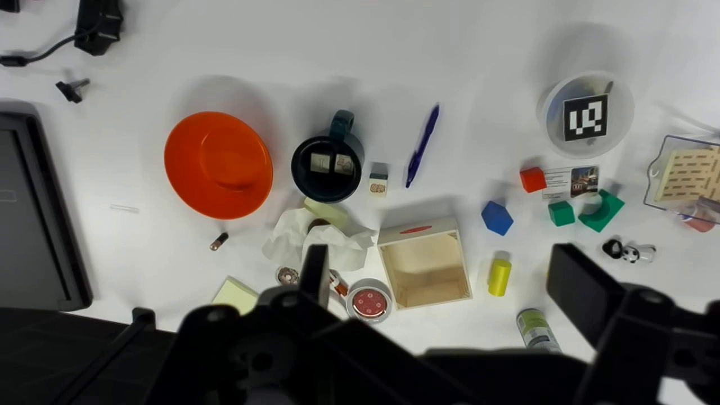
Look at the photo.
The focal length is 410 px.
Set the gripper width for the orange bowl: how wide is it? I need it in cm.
18.3
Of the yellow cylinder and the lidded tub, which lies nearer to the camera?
lidded tub
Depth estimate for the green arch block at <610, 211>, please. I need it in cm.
64.0
